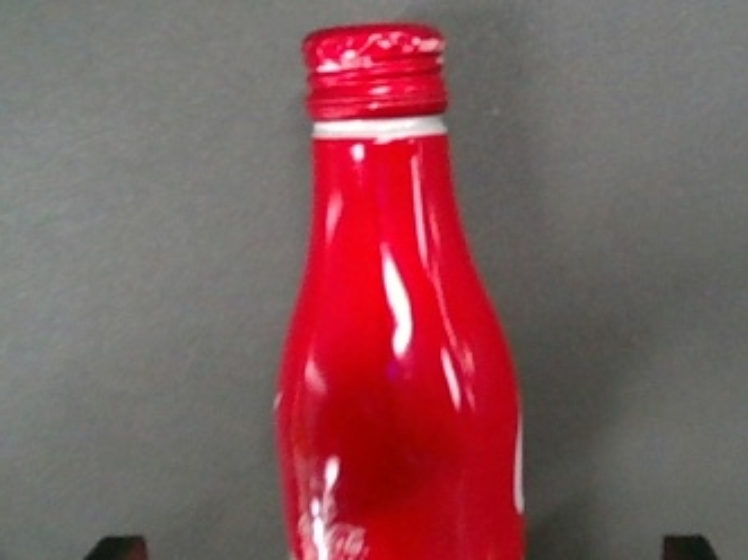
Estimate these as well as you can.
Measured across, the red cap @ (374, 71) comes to 1.7 centimeters.
